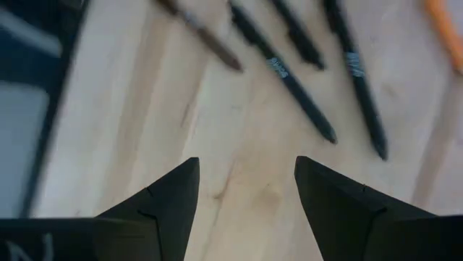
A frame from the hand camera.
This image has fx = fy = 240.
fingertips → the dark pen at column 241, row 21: 139 millimeters
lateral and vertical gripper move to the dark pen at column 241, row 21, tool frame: 1 millimeter left and 72 millimeters up
